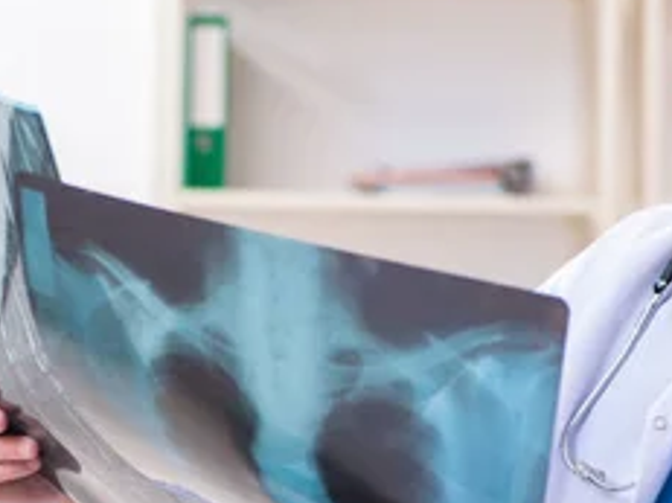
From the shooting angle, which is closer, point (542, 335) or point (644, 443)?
point (542, 335)

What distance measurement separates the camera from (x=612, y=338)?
2.00 meters

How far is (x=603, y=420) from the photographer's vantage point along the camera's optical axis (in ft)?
6.38

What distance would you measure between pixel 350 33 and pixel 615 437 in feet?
9.02

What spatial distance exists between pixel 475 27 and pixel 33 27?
2.60 feet

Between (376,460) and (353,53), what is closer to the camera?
(376,460)

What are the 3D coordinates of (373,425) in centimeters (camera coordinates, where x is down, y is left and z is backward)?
(9, -2, -130)

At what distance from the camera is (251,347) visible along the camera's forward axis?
130cm

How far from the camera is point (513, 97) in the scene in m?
4.64

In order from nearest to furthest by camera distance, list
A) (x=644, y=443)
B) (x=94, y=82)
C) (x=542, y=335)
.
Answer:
(x=542, y=335), (x=644, y=443), (x=94, y=82)

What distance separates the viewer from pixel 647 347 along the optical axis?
1.97 m

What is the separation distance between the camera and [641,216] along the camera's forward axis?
82.5 inches

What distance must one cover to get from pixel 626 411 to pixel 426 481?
0.66 meters

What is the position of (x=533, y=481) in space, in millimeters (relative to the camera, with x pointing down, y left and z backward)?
(117, -101, -1305)

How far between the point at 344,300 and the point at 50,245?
0.17 metres

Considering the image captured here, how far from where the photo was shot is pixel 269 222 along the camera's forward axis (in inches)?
183

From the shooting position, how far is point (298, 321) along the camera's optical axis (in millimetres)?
1289

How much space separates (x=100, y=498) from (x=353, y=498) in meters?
0.32

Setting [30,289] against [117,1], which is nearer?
[30,289]

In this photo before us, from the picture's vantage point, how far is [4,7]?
4.58m

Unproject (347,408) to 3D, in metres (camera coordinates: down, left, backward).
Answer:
(0.08, -0.01, -1.30)

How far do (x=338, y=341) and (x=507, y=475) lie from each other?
4.3 inches

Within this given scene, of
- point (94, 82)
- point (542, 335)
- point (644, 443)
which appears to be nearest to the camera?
point (542, 335)
